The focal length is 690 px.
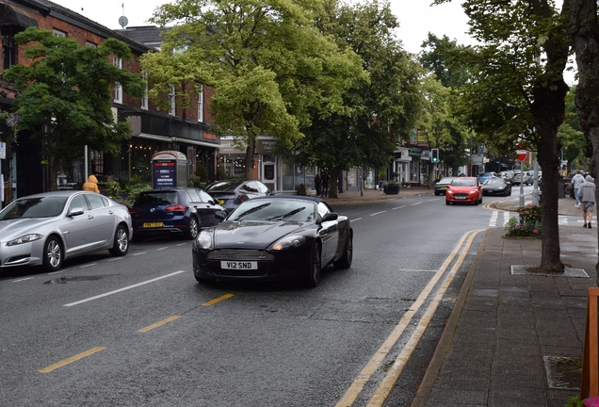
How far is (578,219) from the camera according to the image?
27.1 m

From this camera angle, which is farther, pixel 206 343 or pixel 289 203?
pixel 289 203

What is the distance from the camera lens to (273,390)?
5.41m

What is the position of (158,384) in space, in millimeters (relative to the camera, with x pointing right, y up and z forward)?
(-1128, -1452, 5539)

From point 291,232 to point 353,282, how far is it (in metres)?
1.52

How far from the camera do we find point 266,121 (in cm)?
3356

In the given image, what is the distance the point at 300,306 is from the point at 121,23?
40.5 metres

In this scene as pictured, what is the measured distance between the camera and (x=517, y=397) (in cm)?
484

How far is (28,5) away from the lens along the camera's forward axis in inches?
977

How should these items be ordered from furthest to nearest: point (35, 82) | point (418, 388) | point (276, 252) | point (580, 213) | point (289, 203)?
point (580, 213) → point (35, 82) → point (289, 203) → point (276, 252) → point (418, 388)

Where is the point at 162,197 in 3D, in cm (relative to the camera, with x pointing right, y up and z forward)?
(-394, 18, 1986)

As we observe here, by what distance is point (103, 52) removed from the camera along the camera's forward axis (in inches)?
766

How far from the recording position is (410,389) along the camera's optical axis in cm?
550

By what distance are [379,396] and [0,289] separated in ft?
25.4

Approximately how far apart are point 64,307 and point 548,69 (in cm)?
809

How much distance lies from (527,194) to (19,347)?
53.8 meters

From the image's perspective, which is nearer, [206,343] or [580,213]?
[206,343]

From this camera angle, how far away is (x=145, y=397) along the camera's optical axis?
5211mm

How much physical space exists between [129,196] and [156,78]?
590cm

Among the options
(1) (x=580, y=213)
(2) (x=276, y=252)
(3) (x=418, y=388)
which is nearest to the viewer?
(3) (x=418, y=388)

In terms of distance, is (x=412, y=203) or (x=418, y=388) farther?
(x=412, y=203)

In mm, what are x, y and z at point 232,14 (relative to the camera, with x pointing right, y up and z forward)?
(-3040, 8524, 31219)

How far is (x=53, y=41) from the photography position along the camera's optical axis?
1973 cm
